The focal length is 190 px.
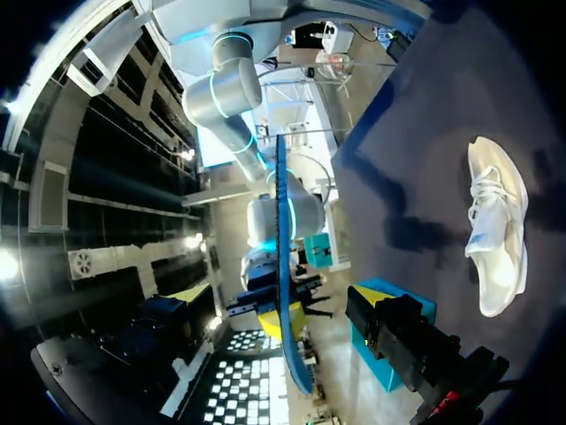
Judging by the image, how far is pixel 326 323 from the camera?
16.132 feet

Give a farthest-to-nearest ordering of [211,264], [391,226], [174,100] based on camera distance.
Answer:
1. [211,264]
2. [174,100]
3. [391,226]

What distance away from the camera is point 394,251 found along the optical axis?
551 millimetres

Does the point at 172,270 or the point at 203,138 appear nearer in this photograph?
the point at 203,138

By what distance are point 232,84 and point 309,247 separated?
1.451 m

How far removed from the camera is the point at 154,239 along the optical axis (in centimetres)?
491.4

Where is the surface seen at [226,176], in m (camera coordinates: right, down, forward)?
(-2.120, -1.568, 6.942)

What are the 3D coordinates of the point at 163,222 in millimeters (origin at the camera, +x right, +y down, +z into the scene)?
(-3966, 188, 5381)

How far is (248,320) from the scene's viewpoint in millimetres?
7997

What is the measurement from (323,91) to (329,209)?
230.0cm

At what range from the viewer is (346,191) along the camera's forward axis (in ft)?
3.007

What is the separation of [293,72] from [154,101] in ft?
16.494

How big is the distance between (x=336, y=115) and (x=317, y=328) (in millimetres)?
6943

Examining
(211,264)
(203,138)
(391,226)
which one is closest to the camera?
(391,226)

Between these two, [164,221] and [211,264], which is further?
[211,264]

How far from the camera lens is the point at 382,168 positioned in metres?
0.554

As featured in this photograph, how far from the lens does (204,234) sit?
294.46 inches

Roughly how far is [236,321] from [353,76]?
9.787m

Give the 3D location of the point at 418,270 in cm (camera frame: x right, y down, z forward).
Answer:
(40.4, 15.7, 42.5)

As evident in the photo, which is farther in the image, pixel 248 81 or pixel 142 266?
pixel 142 266

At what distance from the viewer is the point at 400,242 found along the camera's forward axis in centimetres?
51.7

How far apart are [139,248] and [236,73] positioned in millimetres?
5767

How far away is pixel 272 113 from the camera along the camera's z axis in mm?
3161
